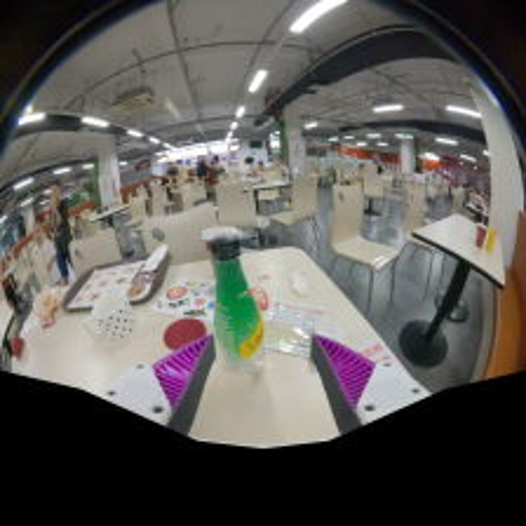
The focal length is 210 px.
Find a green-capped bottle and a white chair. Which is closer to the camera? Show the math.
Green-capped bottle: pixel (235, 299), depth: about 19.5 cm
White chair: pixel (360, 243), depth: about 146.6 cm
Compare the depths: 19.5 < 146.6
Answer: green-capped bottle
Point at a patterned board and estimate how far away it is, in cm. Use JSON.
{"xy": [106, 287], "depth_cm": 49.9}
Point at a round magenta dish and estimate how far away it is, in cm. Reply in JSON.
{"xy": [184, 334], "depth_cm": 37.7}
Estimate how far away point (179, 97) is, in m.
3.422
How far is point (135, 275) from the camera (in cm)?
55.7
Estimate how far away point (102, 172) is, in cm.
388.9
